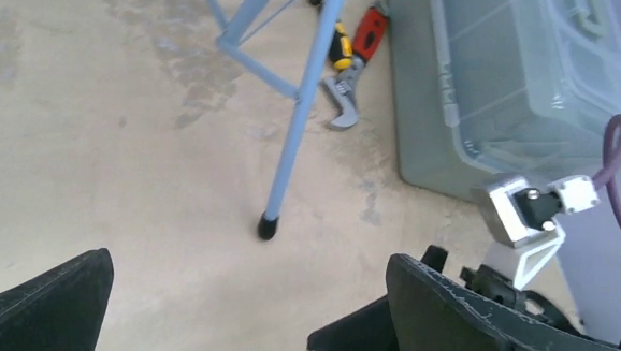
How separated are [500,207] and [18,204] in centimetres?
35.5

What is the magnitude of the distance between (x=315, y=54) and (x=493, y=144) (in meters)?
0.25

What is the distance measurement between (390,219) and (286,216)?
148mm

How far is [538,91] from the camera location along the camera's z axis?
0.47 metres

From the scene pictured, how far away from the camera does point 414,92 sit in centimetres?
59.9

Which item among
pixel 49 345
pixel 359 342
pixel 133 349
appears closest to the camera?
pixel 49 345

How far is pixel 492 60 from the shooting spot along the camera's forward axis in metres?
0.51

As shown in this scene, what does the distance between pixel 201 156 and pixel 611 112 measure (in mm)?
424

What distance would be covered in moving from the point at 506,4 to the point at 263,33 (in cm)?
27.2

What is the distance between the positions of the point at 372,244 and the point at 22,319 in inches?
18.91

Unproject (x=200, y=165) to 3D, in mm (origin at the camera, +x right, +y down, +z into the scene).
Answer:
(-111, -10, 458)

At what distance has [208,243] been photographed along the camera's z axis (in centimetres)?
43.6

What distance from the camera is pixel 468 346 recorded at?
0.09 m

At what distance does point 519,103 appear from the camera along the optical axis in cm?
47.1

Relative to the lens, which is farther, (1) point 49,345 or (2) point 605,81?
(2) point 605,81

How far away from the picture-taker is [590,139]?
0.51m

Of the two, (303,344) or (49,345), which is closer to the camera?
(49,345)

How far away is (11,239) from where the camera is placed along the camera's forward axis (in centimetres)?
34.4

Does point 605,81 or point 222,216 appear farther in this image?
point 605,81

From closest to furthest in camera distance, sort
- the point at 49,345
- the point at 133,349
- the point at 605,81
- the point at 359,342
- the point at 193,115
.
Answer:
the point at 49,345 → the point at 359,342 → the point at 133,349 → the point at 193,115 → the point at 605,81

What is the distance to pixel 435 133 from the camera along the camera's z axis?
54.4 cm

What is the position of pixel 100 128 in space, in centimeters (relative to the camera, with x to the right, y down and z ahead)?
(-19.5, -4.4, 41.3)

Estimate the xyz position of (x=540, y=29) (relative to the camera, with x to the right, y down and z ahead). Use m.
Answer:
(0.235, -0.150, 0.498)
